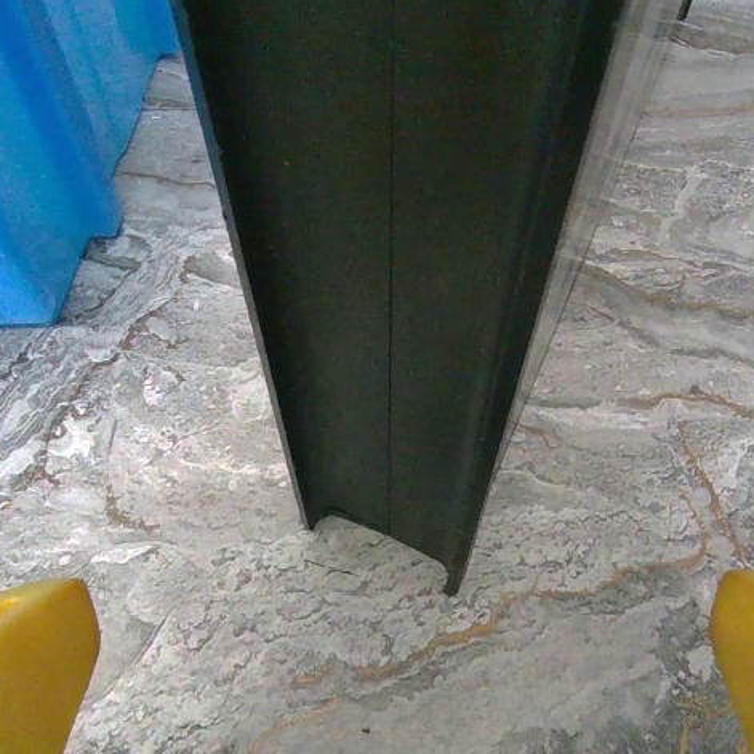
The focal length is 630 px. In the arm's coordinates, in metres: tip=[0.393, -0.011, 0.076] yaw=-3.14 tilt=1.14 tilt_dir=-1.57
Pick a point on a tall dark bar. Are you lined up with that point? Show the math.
Tall dark bar: at (397, 226)
Where the gripper would land if lowered vertically: (402, 699)
Error right in the picture ≈ -0.001 m
Error up in the picture ≈ 0.029 m
Picture right, in the arm's axes = (cos(yaw), sin(yaw)) = (cos(-3.14), sin(-3.14)) = (-1.000, -0.002)
Picture up, in the arm's axes = (-sin(yaw), cos(yaw)) = (0.002, -1.000)
Move = error right · picture right + error up · picture up = -0.001 · (-1.000, -0.002) + 0.029 · (0.002, -1.000) = (0.001, -0.029) m
Goal = tip + move = (0.393, -0.011) + (0.001, -0.029) = (0.394, -0.040) m
Distance to move = √(0.001² + (-0.029)²) = 0.029 m
Lined up (within 0.02 m)? 0.029 ≥ 0.02, so no
